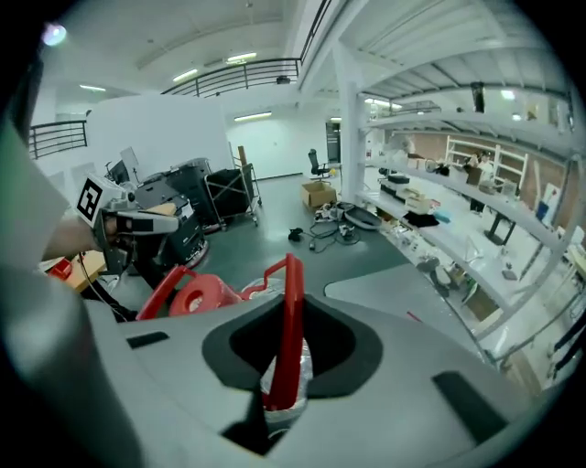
Query: Which one's further back, point 197,136 or point 374,117? Tell me briefly.
Result: In this photo, of point 197,136 and point 374,117, the more distant one is point 197,136.
Query: Please compute the straight-line distance between point 360,261 and point 395,227. Answer in m. Tell me briefly.
Result: The direct distance between point 360,261 and point 395,227 works out to 0.97 m.
Query: I need the actual distance from point 217,209 to point 374,117, not the on-screen one. Answer in m. Tell me briefly.
Result: The real-world distance between point 217,209 and point 374,117 is approximately 2.35 m.
Query: Give me the range from the camera to point 360,261. Answer in m. Tell me briefly.
Result: Point 360,261 is at a depth of 1.11 m.
Query: What is the depth value of point 217,209 (m)? Tell me briefly.
Result: Point 217,209 sits 1.79 m from the camera.
